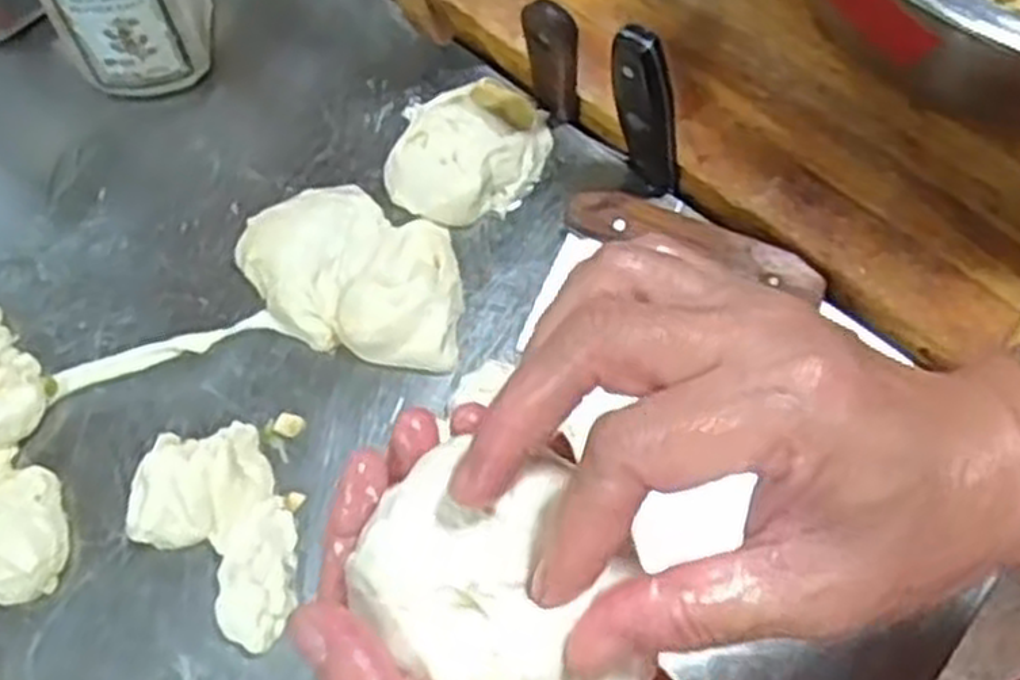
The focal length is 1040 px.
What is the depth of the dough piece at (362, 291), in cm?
58.0
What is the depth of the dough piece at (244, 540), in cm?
51.9
